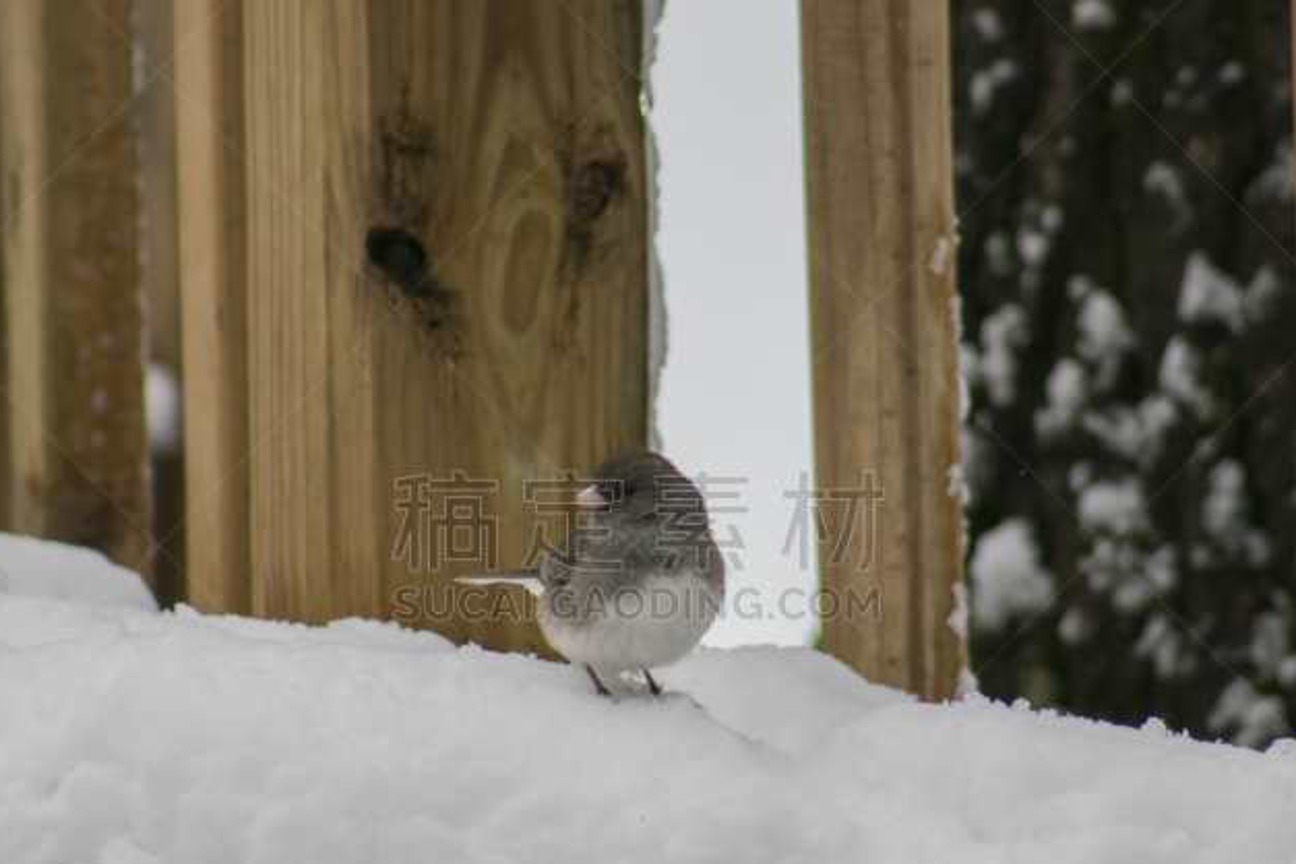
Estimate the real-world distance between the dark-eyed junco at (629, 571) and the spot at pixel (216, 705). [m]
roughly 0.178 m
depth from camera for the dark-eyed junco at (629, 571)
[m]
roughly 0.614 m
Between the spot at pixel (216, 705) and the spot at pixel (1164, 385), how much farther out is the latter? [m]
roughly 0.333 m
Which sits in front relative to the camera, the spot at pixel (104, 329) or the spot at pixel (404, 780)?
the spot at pixel (404, 780)
